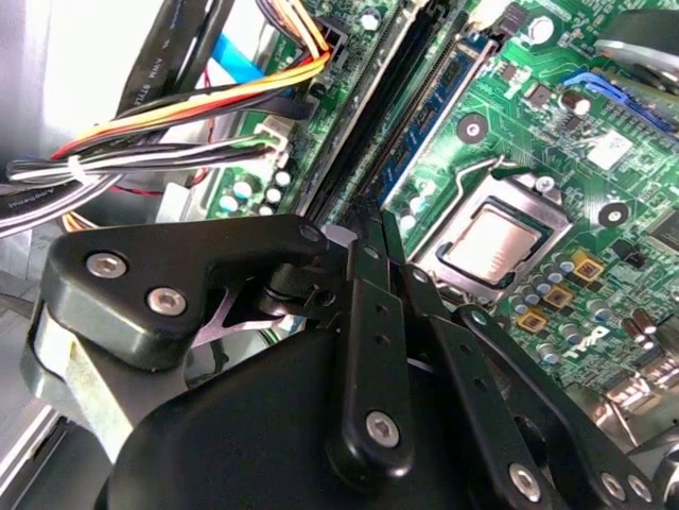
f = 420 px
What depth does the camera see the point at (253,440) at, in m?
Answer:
0.06 m
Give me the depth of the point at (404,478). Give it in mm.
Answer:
67 mm
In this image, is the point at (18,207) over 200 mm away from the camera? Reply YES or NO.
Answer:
NO
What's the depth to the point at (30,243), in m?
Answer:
0.16 m
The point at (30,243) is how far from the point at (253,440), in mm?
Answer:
142 mm
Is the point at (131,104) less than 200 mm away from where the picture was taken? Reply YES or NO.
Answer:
YES
